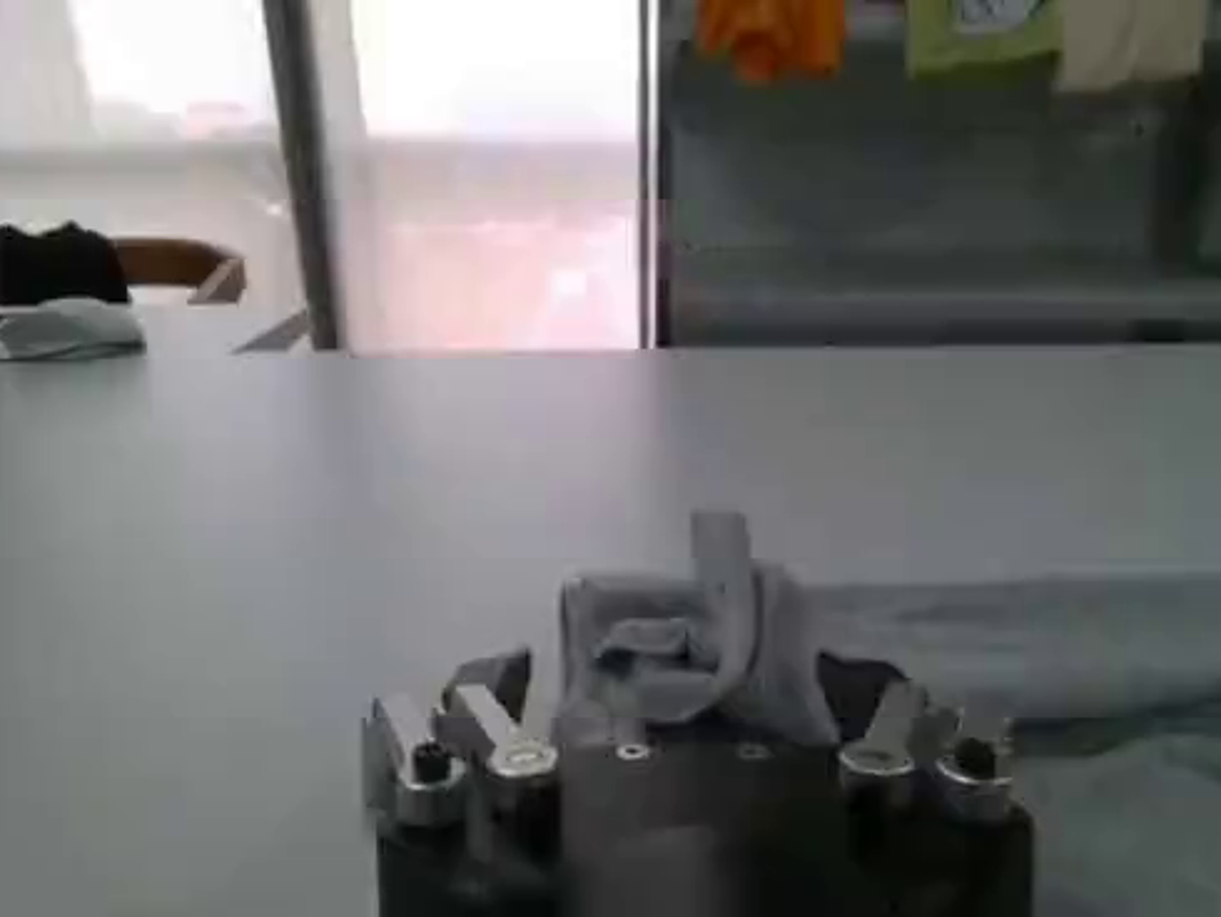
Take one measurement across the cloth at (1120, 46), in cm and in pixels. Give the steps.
Actual size ≈ 18.5 cm
Edges: (1062, 46), (1202, 46)
Size in pixels = 1202 - 1062 = 140 px
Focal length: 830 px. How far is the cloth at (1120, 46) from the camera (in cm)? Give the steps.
Depth = focal length * actual size / size in pixels = 830 * 18.5 / 140 = 109.7 cm
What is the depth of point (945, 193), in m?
1.462
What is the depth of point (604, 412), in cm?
50.3
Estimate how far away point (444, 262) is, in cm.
172.7
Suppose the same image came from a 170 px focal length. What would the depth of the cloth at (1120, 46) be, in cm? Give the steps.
Depth = focal length * actual size / size in pixels = 170 * 18.5 / 140 = 22.5 cm
